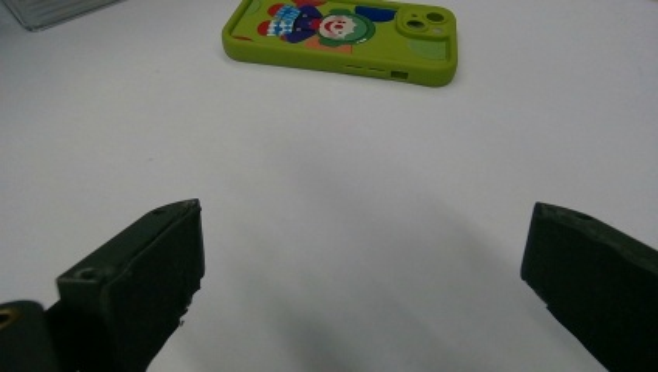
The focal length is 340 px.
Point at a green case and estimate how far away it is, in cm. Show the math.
Position in the image: (367, 37)
Endpoints: (230, 19), (456, 49)
Apparent span = √((456 - 230)² + (49 - 19)²) = 228 px
Actual span ≈ 14.9 cm
Depth = focal length × actual span / apparent span = 340 × 14.9 / 228 = 22.2 cm
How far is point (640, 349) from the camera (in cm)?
6.1
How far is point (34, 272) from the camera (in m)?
0.141
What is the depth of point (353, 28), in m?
0.225
